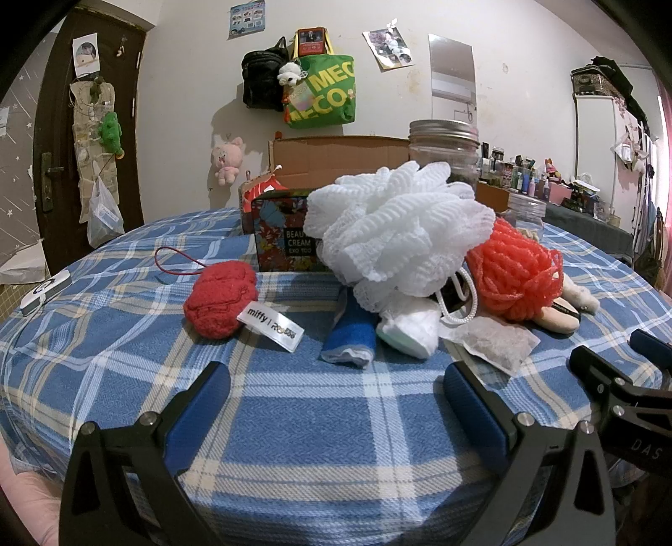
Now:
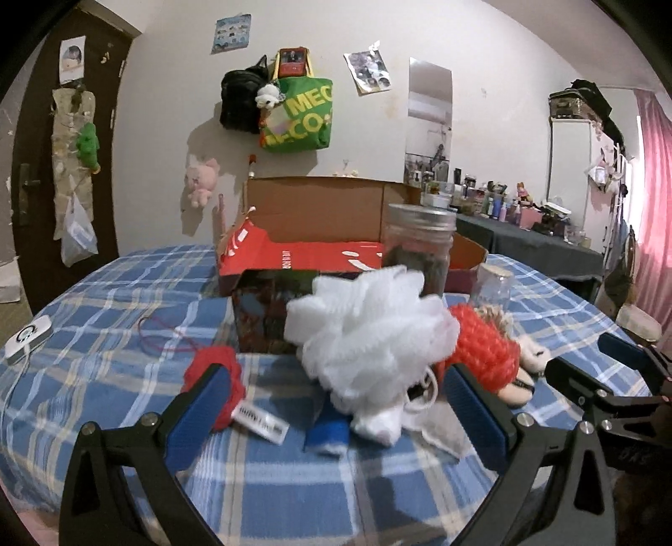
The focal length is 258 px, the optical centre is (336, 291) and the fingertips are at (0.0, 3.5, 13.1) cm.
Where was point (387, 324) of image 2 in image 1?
[414, 197]
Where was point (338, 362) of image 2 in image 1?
[362, 238]
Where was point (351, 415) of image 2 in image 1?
[378, 315]
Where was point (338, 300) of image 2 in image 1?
[360, 186]
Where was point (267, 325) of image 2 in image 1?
[288, 238]
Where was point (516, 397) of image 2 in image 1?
[562, 322]
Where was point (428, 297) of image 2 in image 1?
[456, 185]
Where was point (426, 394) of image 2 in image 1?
[464, 309]
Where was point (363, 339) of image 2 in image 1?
[388, 212]
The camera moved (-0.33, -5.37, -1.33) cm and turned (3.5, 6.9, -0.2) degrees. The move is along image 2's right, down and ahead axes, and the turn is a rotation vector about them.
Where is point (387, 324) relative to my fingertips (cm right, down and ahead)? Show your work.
Match in image 1: (414, 197)
Lens distortion: small
With the camera's turn undone = (414, 197) rotated by (-3.5, -6.9, 0.2) degrees = (380, 217)
Parallax in y = 217 - 324 = -107 px
Pixels from centre = 217 - 291 = -74 px
Depth = (focal length · move down - pixels from centre · move ahead) / parallax = (258 · (-5.37) - (-74) · (-1.33)) / (-107) = (-1385.46 - 98.42) / (-107) = -1483.88 / (-107) = 13.9 cm
Right of the camera = (x - centre x) · depth / focal length = (387 - 336) · 13.9 / 258 = 2.7 cm
Down from the camera = (y - centre y) · depth / focal length = (324 - 291) · 13.9 / 258 = 1.8 cm
From the fingertips = (right, down, depth) - fingertips = (2.7, 1.8, 13.9) - (0.0, 3.5, 13.1) = (2.7, -1.7, 0.8) cm
Is that point where the fingertips would close? maybe
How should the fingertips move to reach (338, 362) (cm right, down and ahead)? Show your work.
Match in image 1: (362, 238)
Lens distortion: small
With the camera's turn undone = (362, 238) rotated by (-3.5, -6.9, 0.2) degrees = (331, 255)
Parallax in y = 255 - 362 = -107 px
Pixels from centre = 255 - 291 = -36 px
Depth = (focal length · move down - pixels from centre · move ahead) / parallax = (258 · (-5.37) - (-36) · (-1.33)) / (-107) = (-1385.46 - 47.88) / (-107) = -1433.34 / (-107) = 13.4 cm
Right of the camera = (x - centre x) · depth / focal length = (338 - 336) · 13.4 / 258 = 0.1 cm
Down from the camera = (y - centre y) · depth / focal length = (362 - 291) · 13.4 / 258 = 3.7 cm
From the fingertips = (right, down, depth) - fingertips = (0.1, 3.7, 13.4) - (0.0, 3.5, 13.1) = (0.1, 0.2, 0.3) cm
Is that point where the fingertips would close? yes
